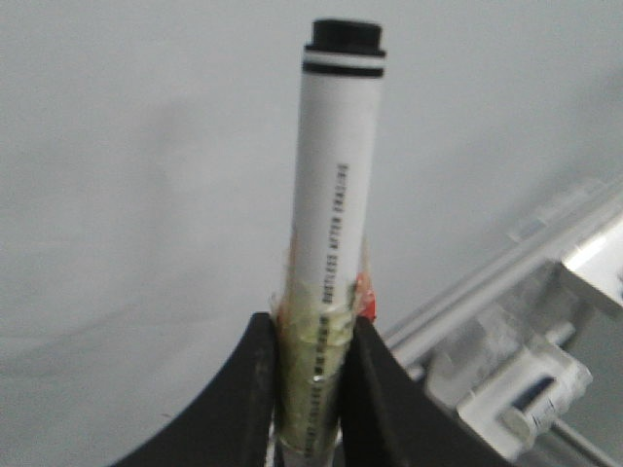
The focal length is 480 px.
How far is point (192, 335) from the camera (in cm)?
18.8
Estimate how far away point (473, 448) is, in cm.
6.6
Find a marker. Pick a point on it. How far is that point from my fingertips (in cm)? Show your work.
Where the fingertips would meet: pixel (310, 350), depth ~ 11.6 cm
Marker: pixel (343, 58), depth ~ 7.7 cm
Ahead = object depth - fingertip depth = 7.7 - 11.6 = -3.9 cm
Right of the fingertips ~ 0.5 cm
Down from the fingertips ~ -5.8 cm
Straight-line distance = sqrt(ahead**2 + right**2 + down**2) = sqrt((-3.9)**2 + 0.5**2 + (-5.8)**2) = 7.0 cm
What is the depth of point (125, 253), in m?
0.15
